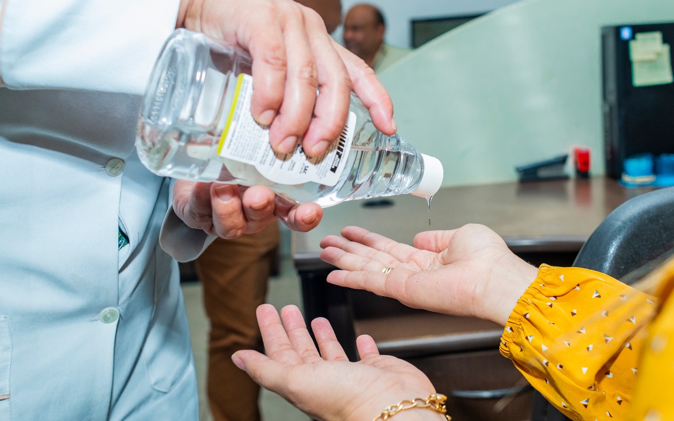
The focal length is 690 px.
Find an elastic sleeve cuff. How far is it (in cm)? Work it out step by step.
Pixel: (523, 311)
Edges: (501, 353), (546, 265)
Apparent size = √((546 − 501)² + (353 − 265)²) = 99 px
Actual size ≈ 8.2 cm
Distance from the camera = focal length × actual size ÷ apparent size = 690 × 8.2 ÷ 99 = 57.2 cm
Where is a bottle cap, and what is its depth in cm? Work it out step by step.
Pixel: (429, 177)
Edges: (425, 197), (435, 158)
Apparent size = √((435 − 425)² + (197 − 158)²) = 40 px
Actual size ≈ 3.3 cm
Distance from the camera = focal length × actual size ÷ apparent size = 690 × 3.3 ÷ 40 = 56.9 cm
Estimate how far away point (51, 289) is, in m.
0.556
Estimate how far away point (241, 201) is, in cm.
52.1
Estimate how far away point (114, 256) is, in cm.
57.0
